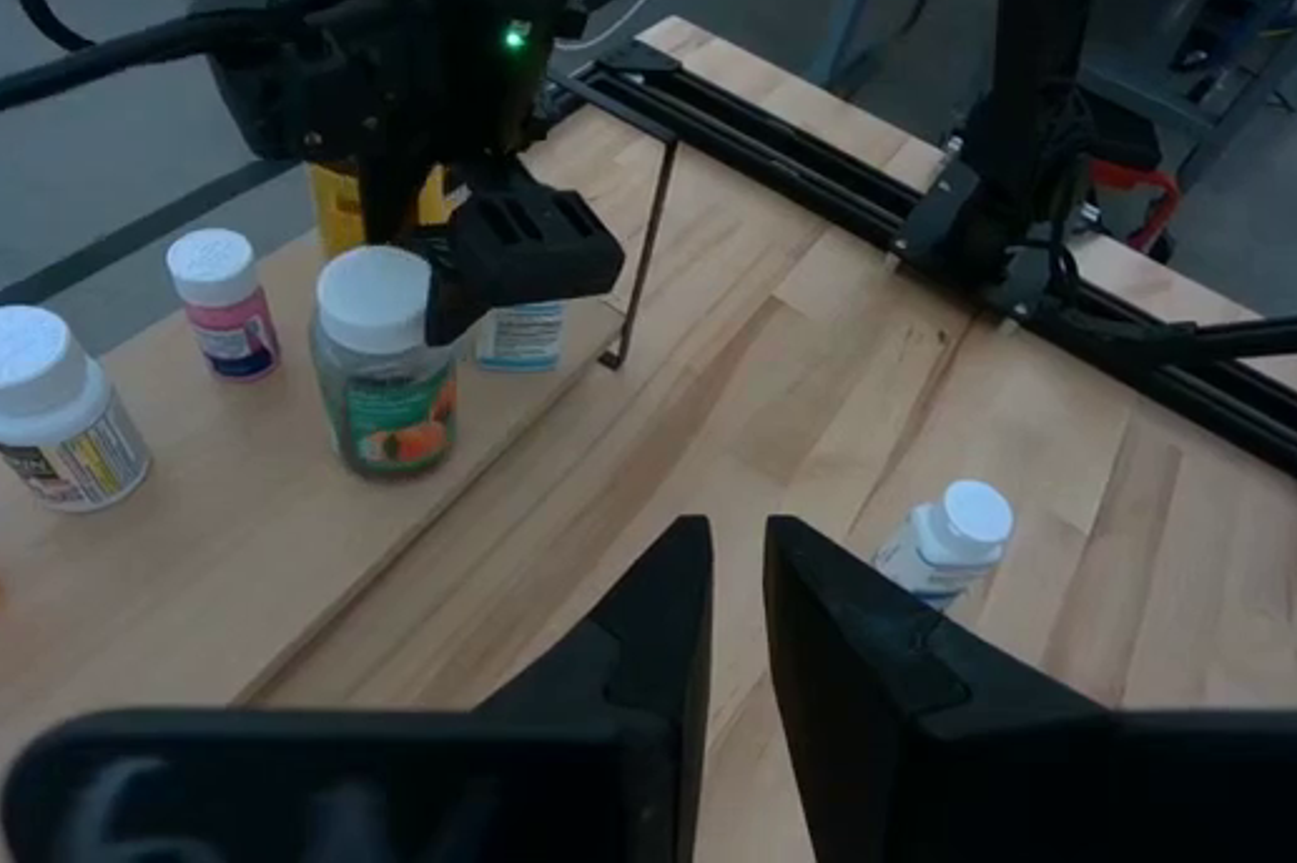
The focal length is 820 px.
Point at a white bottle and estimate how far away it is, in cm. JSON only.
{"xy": [944, 550], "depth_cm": 44.0}
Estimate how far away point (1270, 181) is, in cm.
270.2
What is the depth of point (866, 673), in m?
0.07
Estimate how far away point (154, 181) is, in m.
1.69
